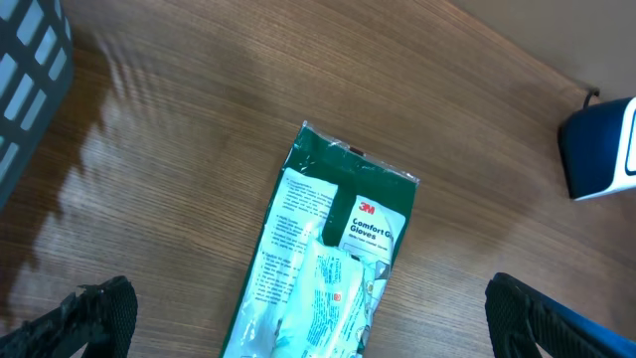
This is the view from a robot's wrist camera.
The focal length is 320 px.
* **farther object (the spot at pixel (485, 237) | the spot at pixel (174, 247)):** the spot at pixel (485, 237)
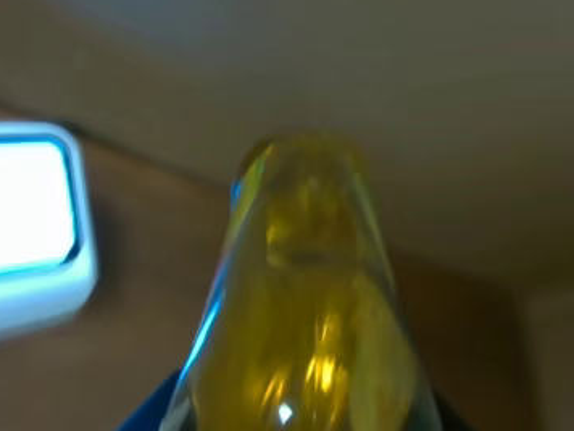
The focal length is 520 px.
* **farther object (the spot at pixel (49, 367) | the spot at pixel (457, 8)):** the spot at pixel (49, 367)
